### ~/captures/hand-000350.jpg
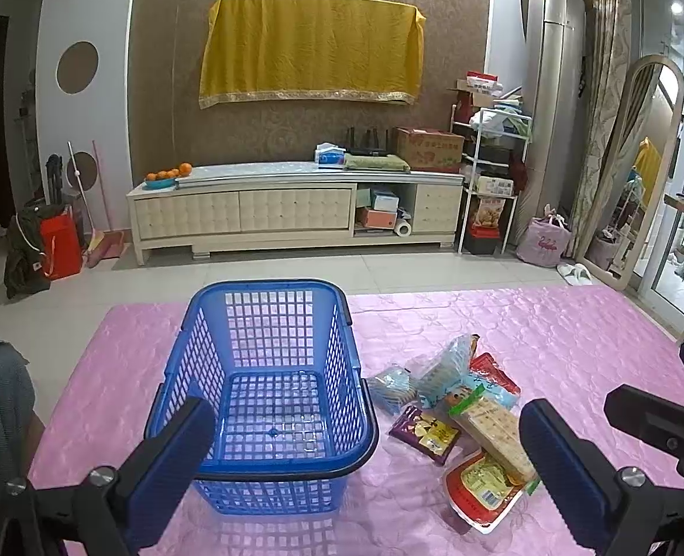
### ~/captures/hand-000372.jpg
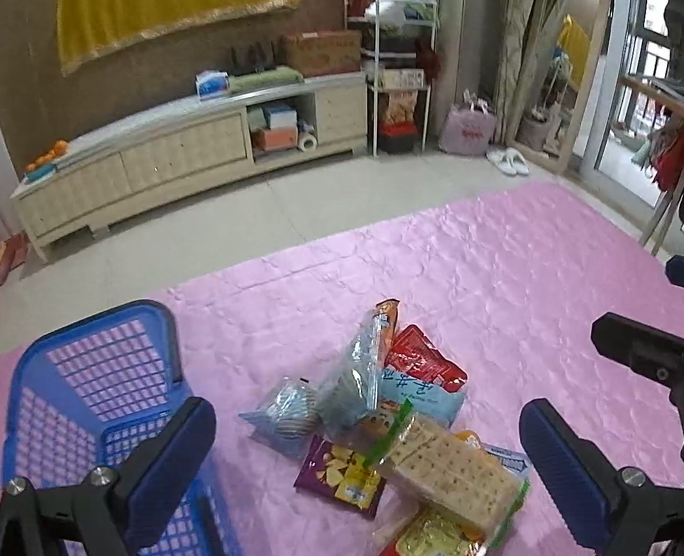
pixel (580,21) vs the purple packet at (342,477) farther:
Pixel (580,21).
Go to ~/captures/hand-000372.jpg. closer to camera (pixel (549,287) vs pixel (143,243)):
Pixel (549,287).
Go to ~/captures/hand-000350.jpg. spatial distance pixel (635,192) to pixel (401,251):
6.6 ft.
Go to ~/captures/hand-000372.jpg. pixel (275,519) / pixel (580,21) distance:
12.3 ft.
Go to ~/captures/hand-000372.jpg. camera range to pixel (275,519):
0.8 ft.
